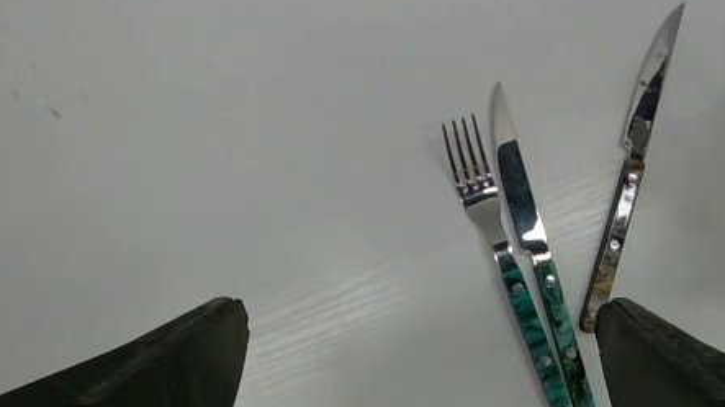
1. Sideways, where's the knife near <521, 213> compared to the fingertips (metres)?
Should be 0.053 m right.
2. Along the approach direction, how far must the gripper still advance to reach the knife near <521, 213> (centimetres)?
18.3 cm along the approach axis.
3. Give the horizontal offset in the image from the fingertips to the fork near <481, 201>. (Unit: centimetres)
Something like 2.9 cm right.
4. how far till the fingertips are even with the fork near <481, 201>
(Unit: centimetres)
About 18.9 cm along the axis.
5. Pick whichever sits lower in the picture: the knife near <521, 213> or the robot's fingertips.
In the picture, the robot's fingertips appear lower than the knife near <521, 213>.
